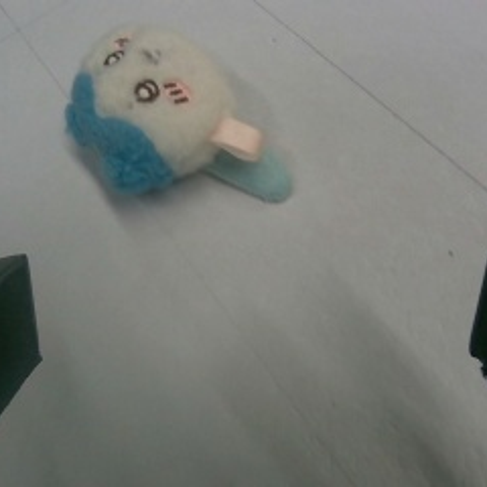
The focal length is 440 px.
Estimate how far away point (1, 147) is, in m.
0.18
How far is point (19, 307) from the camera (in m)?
0.08
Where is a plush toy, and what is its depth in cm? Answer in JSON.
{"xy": [151, 106], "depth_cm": 13.8}
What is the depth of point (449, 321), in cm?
12.8
